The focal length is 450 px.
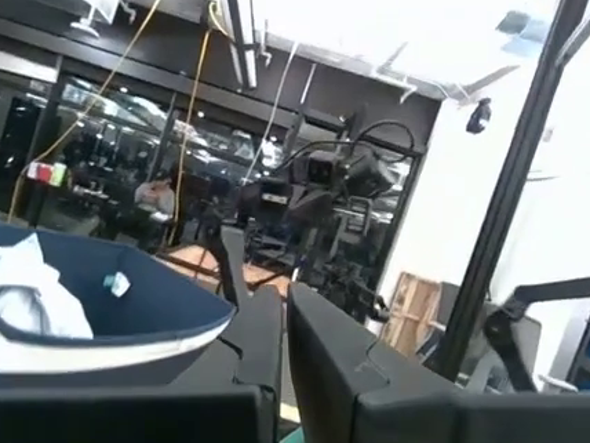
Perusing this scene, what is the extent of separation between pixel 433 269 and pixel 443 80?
6.568 feet

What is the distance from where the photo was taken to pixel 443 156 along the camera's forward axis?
5.140 meters

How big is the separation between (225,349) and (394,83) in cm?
549.9

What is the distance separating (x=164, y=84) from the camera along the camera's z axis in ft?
16.384

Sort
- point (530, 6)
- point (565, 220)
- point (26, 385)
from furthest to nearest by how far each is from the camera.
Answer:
point (565, 220) → point (530, 6) → point (26, 385)

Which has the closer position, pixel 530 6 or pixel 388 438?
pixel 388 438

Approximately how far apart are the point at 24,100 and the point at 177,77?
176.2 centimetres

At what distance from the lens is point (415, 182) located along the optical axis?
5222 millimetres

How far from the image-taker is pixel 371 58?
472.9 cm

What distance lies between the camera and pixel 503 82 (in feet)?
14.911

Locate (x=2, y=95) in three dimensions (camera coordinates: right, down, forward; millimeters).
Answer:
(-3323, -1431, 4730)

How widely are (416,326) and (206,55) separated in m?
3.869

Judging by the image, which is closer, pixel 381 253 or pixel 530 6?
pixel 530 6

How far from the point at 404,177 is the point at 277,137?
1528 millimetres

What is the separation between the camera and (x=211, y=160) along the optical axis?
5.113 metres

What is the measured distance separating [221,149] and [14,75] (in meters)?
2.508

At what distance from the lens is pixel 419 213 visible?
5.138m

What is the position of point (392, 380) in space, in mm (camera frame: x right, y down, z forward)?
(13, 22, 63)

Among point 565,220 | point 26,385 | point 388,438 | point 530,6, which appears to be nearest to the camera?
point 388,438

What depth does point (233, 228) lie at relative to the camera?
3.073 ft

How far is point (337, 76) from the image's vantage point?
5228 millimetres

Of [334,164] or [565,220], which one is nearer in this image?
[334,164]

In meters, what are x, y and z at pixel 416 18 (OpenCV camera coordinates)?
(0.981, -1.651, 3.768)
